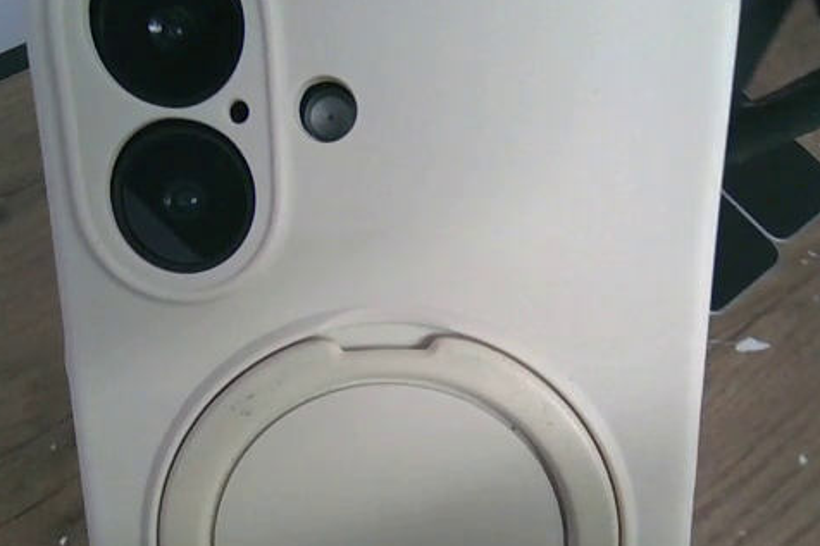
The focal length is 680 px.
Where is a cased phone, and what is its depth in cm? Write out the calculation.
Position in the image: (383, 200)
Edge pixels: (68, 363), (701, 363)
Span in pixels = 701 - 68 = 633 px
True span ≈ 7.0 cm
Distance from the camera = focal length · true span / span in pixels = 680 · 7.0 / 633 = 7.5 cm
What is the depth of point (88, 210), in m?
0.068
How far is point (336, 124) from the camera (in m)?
0.069
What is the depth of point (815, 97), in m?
0.154
